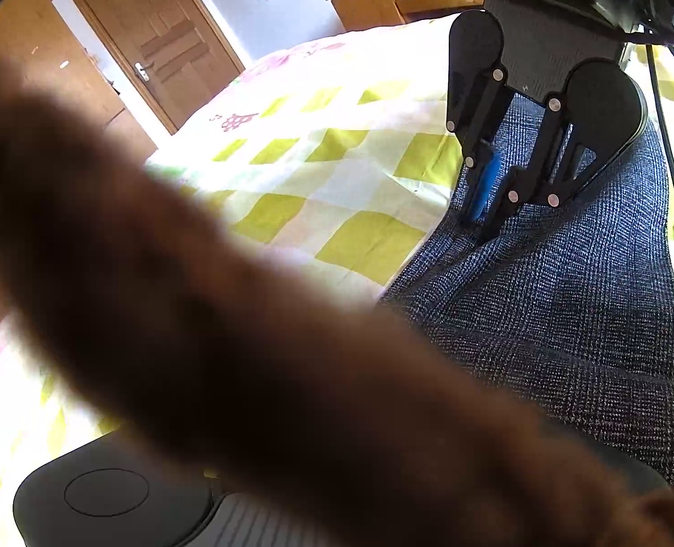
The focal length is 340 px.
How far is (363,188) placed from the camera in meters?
0.26

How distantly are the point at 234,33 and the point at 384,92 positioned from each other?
2986 mm

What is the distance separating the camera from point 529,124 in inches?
9.03

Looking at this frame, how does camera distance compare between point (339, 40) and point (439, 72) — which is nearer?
point (439, 72)

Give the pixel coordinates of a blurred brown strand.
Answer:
(207,322)

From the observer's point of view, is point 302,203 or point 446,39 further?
point 446,39

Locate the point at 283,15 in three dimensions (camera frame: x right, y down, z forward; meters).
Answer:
(-0.416, -1.950, 1.988)

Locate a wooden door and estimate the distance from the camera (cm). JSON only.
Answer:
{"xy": [162, 50], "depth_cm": 205.8}

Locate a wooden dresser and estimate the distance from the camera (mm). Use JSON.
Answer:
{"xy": [388, 5], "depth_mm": 1107}

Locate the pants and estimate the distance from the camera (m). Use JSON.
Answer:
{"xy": [569, 299], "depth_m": 0.135}

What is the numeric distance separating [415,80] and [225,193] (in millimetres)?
267

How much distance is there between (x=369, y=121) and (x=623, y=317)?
0.992 ft

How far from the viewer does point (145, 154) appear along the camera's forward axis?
1.85 meters

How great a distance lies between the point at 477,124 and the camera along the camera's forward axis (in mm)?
183

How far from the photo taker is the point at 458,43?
0.543 feet

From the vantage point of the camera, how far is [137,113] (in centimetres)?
211.4

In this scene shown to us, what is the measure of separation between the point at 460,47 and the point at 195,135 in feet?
2.19

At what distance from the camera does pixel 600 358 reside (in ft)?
0.36

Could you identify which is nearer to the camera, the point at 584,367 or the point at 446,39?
the point at 584,367

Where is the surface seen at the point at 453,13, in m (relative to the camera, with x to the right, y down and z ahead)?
(0.438, -1.022, 0.971)

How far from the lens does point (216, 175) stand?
43.1 centimetres
